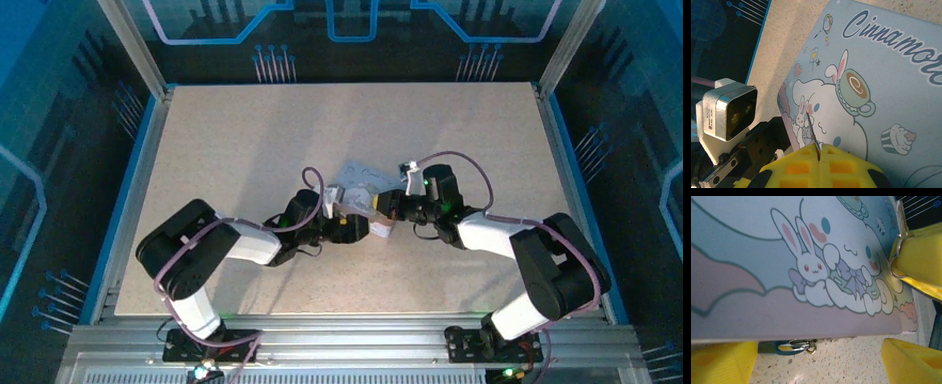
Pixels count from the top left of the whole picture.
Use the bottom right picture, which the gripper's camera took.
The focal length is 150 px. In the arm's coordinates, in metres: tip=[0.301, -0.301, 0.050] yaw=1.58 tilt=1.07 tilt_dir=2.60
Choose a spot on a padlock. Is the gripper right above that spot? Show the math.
Padlock: pixel (779, 347)
Going straight down, the gripper lands at: (818, 345)
Offset right in the picture ≈ -0.020 m
Offset up in the picture ≈ -0.002 m
Picture right, in the arm's axes = (cos(yaw), sin(yaw)) = (cos(1.58), sin(1.58)) = (-0.009, 1.000)
Picture up, in the arm's axes = (-sin(yaw), cos(yaw)) = (-1.000, -0.009)
Move = offset right × picture right + offset up × picture up = -0.020 × (-0.009, 1.000) + (-0.002) × (-1.000, -0.009) = (0.002, -0.020) m
New position = tip + move = (0.301, -0.301) + (0.002, -0.020) = (0.303, -0.321) m
Distance to move = √(0.002² + (-0.020)²) = 0.02010 m
Lined up (within 0.02 m)? 0.02010 ≥ 0.02, so no
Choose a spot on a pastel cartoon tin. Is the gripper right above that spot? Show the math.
Pastel cartoon tin: pixel (809, 254)
Going straight down, the gripper lands at: (818, 345)
Offset right in the picture ≈ -0.038 m
Offset up in the picture ≈ 0.029 m
Picture right, in the arm's axes = (cos(yaw), sin(yaw)) = (cos(1.58), sin(1.58)) = (-0.009, 1.000)
Picture up, in the arm's axes = (-sin(yaw), cos(yaw)) = (-1.000, -0.009)
Move = offset right × picture right + offset up × picture up = -0.038 × (-0.009, 1.000) + 0.029 × (-1.000, -0.009) = (-0.029, -0.038) m
New position = tip + move = (0.301, -0.301) + (-0.029, -0.038) = (0.272, -0.339) m
Distance to move = √((-0.029)² + (-0.038)²) = 0.048 m
Lined up (within 0.02 m)? 0.048 ≥ 0.02, so no
